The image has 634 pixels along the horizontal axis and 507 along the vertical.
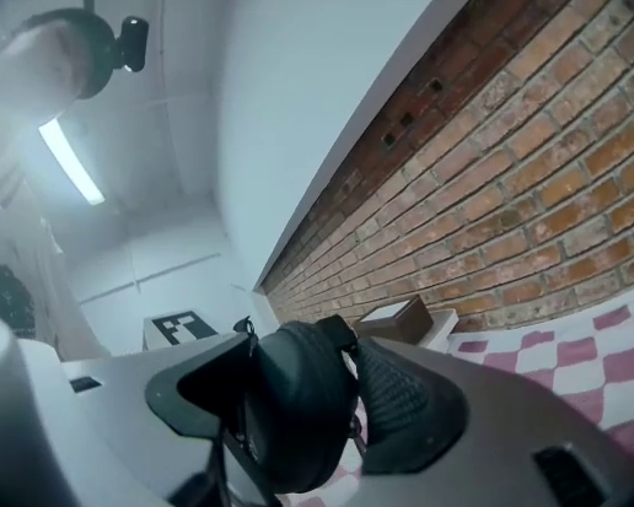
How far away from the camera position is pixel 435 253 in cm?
48.7

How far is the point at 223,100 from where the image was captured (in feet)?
3.503

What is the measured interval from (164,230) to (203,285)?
1018 millimetres

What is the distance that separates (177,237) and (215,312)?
1193mm

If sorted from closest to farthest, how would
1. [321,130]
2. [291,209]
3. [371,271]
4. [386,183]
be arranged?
[321,130] → [386,183] → [371,271] → [291,209]

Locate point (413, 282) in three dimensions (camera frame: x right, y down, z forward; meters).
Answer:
(0.319, 0.099, 0.579)

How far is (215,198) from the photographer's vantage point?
2.442 metres

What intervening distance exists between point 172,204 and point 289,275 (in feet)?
7.657

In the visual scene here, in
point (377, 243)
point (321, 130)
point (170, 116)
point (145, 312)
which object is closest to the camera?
point (321, 130)

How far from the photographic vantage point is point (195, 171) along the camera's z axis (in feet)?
6.737

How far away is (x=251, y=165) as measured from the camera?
39.65 inches

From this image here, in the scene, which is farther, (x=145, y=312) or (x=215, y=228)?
(x=215, y=228)

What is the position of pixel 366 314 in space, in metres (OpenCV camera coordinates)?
(0.170, 0.209, 0.609)

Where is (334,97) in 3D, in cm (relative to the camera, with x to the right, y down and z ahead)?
(5.2, -41.9, 40.9)

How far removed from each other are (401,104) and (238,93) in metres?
0.988

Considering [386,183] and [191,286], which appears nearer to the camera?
[386,183]

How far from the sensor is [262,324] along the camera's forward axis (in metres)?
2.250

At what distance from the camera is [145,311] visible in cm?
177.3

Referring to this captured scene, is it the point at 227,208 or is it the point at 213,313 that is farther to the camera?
the point at 213,313

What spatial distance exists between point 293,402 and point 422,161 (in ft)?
1.824

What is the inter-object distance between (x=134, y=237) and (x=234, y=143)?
7.251 feet

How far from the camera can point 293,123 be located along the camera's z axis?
583mm

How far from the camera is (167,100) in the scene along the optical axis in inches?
42.12
